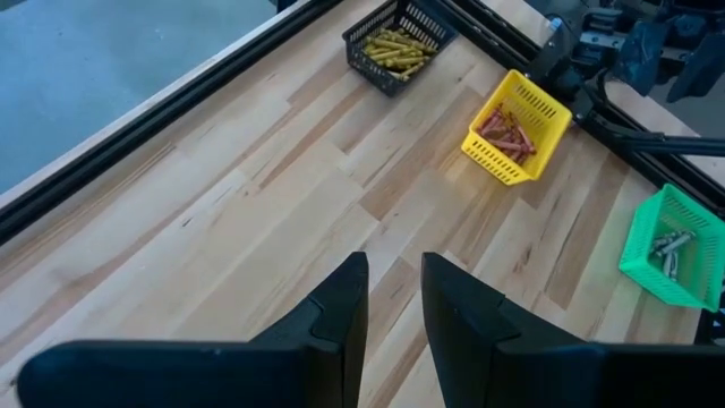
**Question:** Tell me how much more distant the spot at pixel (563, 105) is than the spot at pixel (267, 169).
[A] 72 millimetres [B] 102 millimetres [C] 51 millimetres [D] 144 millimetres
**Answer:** D

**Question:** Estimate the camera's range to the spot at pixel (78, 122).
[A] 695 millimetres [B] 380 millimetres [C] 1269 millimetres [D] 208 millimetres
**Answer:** C

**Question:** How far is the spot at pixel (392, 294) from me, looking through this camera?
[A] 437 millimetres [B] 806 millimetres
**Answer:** A

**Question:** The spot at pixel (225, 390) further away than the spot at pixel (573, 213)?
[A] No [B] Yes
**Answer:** A

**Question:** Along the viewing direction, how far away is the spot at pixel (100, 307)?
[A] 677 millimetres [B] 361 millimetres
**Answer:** B

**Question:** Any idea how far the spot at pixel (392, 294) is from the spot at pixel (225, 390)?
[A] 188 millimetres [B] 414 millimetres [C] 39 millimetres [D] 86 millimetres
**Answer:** B

